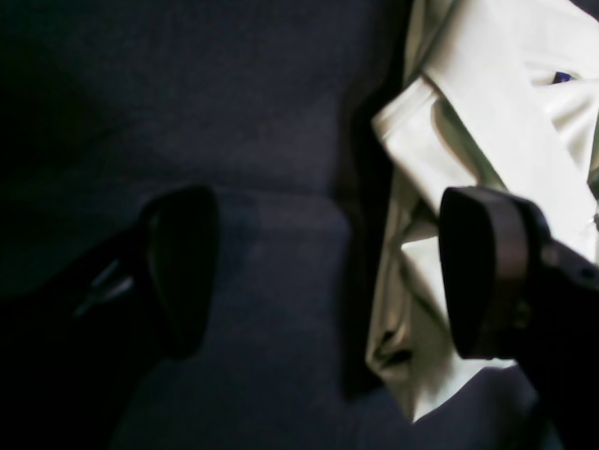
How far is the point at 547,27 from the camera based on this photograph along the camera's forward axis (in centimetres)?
19.9

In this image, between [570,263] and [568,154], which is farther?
[568,154]

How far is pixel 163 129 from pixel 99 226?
4.1 centimetres

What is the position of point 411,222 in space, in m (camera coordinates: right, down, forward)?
(0.055, -0.001, 0.195)

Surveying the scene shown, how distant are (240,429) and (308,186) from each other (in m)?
0.122

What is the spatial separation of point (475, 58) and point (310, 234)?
0.108 metres

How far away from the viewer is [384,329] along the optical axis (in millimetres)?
217

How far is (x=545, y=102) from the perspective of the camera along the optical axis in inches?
7.56

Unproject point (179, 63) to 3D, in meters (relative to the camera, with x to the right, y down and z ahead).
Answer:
(-0.042, -0.057, 0.149)

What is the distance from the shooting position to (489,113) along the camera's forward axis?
17.9cm

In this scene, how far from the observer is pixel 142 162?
0.151 m

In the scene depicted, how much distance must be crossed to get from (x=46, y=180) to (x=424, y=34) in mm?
164

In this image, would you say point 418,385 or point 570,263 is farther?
point 418,385

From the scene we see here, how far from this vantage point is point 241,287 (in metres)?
0.180

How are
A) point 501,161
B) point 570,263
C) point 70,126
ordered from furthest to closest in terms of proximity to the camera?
point 501,161
point 70,126
point 570,263

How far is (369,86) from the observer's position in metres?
0.189

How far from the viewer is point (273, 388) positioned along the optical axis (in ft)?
0.661

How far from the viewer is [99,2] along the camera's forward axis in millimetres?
135

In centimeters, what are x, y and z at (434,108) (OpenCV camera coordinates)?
(6.0, -5.2, 17.7)

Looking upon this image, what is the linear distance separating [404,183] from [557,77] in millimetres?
104

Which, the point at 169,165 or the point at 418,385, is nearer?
the point at 169,165

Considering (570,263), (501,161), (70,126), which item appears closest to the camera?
(570,263)
